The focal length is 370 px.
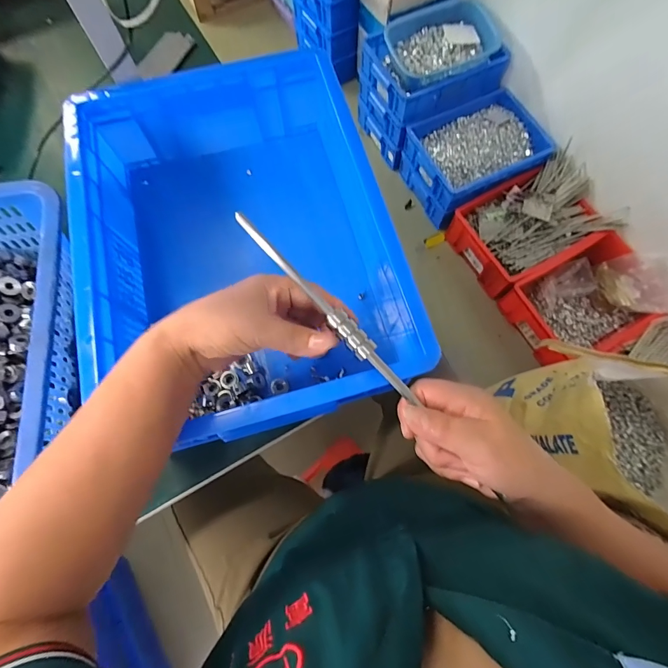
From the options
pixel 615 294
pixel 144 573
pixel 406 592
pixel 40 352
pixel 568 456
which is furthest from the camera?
pixel 615 294

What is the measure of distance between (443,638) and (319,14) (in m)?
1.820

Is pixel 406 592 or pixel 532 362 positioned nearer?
pixel 406 592

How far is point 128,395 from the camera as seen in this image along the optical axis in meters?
0.245

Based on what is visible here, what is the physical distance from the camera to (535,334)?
1165 millimetres

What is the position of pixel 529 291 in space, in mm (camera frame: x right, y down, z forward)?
(681, -150, 1272)

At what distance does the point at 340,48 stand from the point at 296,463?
5.187 ft

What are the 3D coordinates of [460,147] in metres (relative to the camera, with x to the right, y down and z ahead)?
(0.442, -0.648, 1.273)

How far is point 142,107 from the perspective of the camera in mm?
434

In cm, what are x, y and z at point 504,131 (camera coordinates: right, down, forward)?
(62.2, -73.7, 132.9)

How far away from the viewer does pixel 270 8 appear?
1.678m

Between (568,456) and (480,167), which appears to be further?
(480,167)

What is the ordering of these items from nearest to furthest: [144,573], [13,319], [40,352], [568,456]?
[40,352]
[13,319]
[568,456]
[144,573]

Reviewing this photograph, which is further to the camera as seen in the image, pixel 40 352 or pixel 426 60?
pixel 426 60

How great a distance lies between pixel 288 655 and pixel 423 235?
1.322m

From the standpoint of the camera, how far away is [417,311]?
0.333 metres

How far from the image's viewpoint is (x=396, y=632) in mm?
180

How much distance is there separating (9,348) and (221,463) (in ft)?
0.814

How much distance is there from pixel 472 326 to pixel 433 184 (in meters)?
0.510

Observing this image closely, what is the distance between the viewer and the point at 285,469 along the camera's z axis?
0.949 m

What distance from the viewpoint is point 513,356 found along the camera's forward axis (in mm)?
1238

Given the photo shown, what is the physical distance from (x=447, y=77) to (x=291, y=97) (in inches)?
39.64

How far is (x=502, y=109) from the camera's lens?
136.9 centimetres
